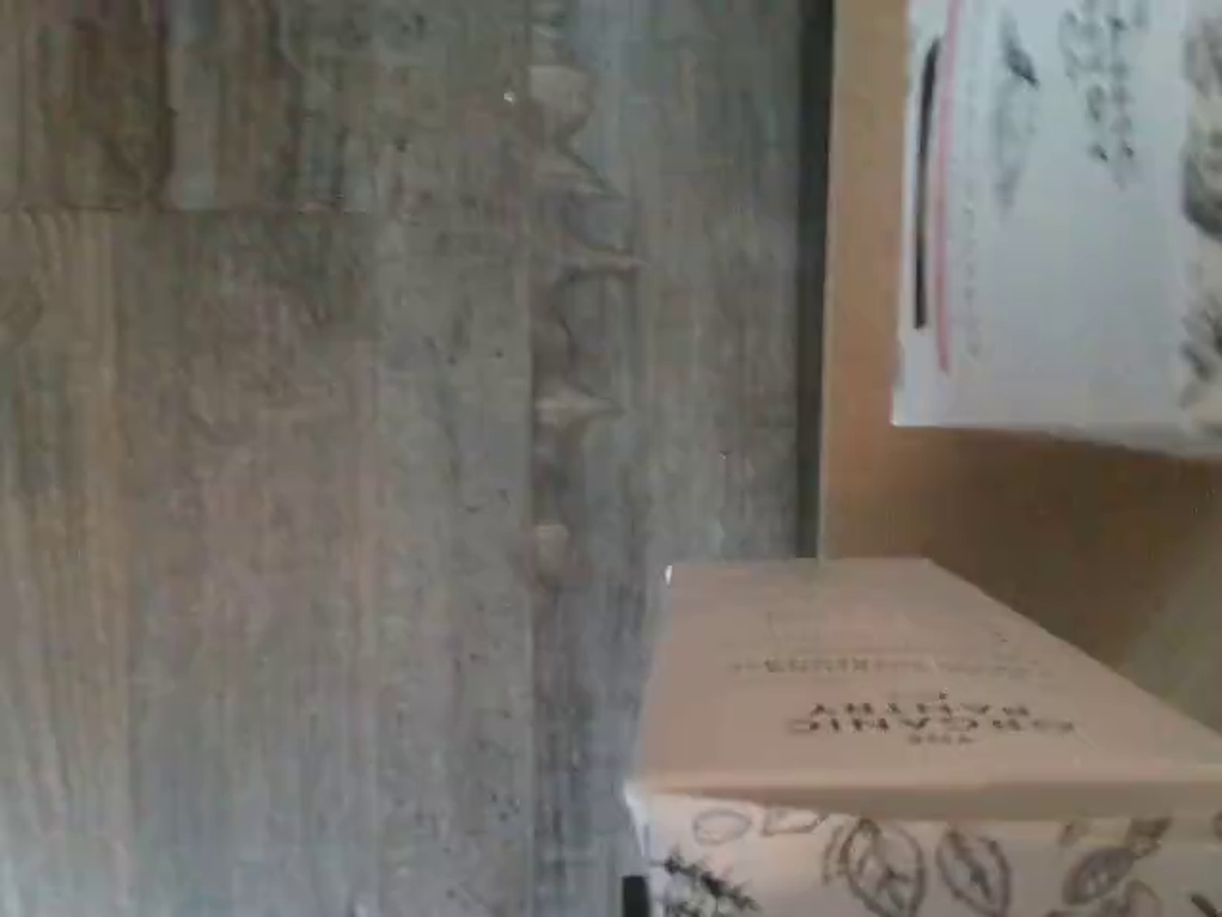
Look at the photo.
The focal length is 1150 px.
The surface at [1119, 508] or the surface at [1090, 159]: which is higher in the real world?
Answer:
the surface at [1090, 159]
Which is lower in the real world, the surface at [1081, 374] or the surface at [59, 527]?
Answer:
the surface at [59, 527]
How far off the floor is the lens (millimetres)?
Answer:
~409 millimeters
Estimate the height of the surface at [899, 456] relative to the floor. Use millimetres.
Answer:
~71 millimeters
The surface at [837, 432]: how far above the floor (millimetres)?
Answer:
~70 millimeters
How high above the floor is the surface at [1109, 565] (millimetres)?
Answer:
~74 millimeters
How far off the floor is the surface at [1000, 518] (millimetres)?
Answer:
~72 millimeters
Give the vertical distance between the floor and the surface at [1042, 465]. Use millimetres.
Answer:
~73 millimeters
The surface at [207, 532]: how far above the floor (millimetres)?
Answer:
~0 millimeters
